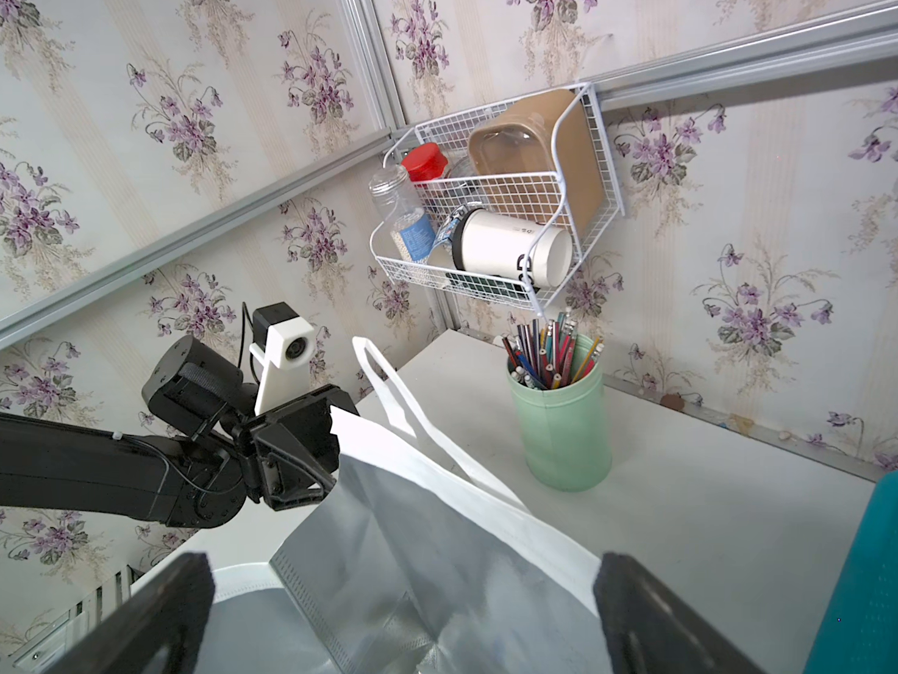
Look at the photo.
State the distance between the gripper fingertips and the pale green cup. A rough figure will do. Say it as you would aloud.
thirty-nine centimetres

